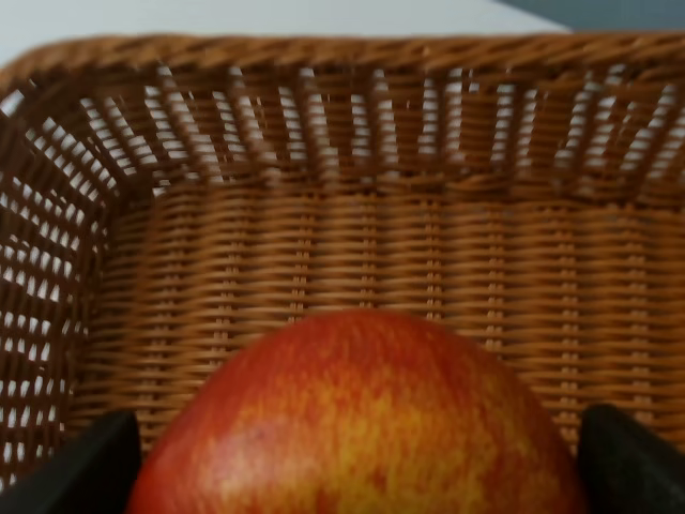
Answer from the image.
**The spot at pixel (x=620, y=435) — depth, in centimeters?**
About 10 cm.

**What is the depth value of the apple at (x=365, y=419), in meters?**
About 0.09 m.

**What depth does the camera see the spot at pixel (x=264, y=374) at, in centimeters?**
The spot at pixel (x=264, y=374) sits about 10 cm away.

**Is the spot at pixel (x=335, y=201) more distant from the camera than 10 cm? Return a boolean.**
True

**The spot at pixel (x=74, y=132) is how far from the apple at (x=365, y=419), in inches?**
I get 8 in.

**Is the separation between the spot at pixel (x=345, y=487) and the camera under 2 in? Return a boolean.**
False

